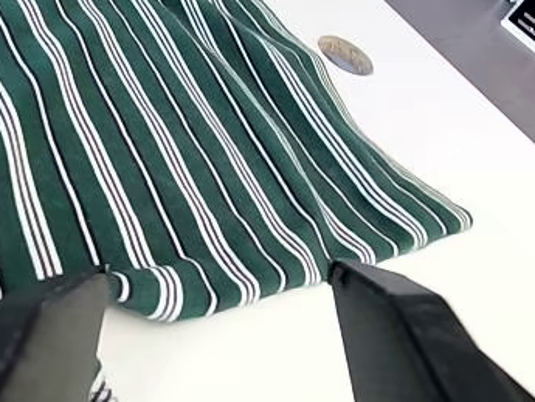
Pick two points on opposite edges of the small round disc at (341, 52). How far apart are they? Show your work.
True span: about 5.2 cm
Edge pixels: (320, 38), (372, 73)
Span in pixels = sqrt((372 - 320)^2 + (73 - 38)^2) = 63 px
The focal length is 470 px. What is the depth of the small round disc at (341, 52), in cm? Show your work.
Depth = focal length * true span / span in pixels = 470 * 5.2 / 63 = 38.8 cm
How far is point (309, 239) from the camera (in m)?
0.242
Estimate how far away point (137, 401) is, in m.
0.165
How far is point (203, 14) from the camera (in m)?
0.329
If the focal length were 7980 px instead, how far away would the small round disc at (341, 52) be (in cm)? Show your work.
Depth = focal length * true span / span in pixels = 7980 * 5.2 / 63 = 658.7 cm
